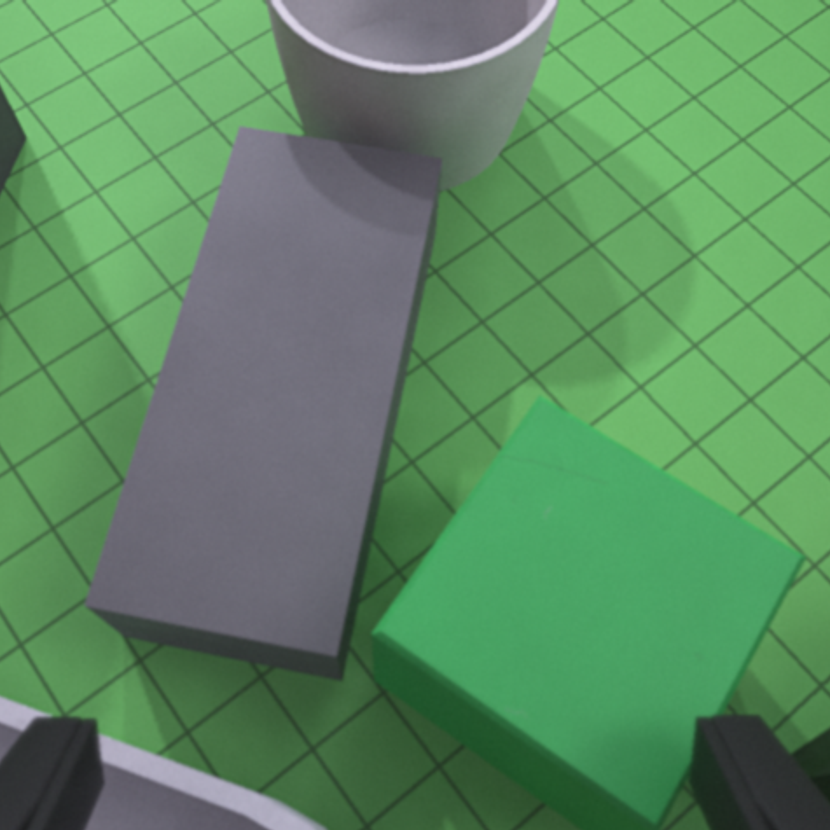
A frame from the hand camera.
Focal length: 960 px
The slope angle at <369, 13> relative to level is 79°.
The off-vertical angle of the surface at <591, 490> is 90°.
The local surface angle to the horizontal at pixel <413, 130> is 85°.
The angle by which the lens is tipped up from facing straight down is 24°.
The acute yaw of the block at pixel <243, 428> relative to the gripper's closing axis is 79°.
